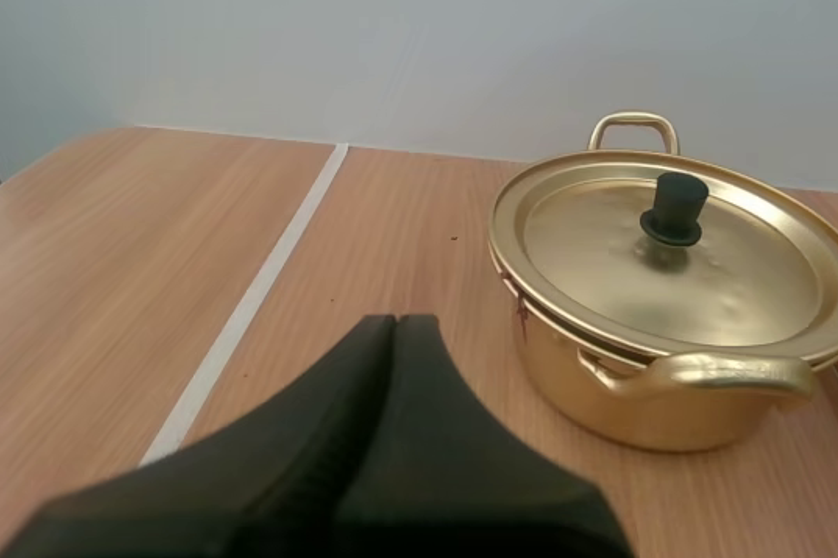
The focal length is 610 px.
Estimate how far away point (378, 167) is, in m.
0.483
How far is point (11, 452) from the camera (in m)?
0.249
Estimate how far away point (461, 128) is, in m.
0.491
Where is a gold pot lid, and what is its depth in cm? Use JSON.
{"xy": [768, 281], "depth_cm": 26.2}
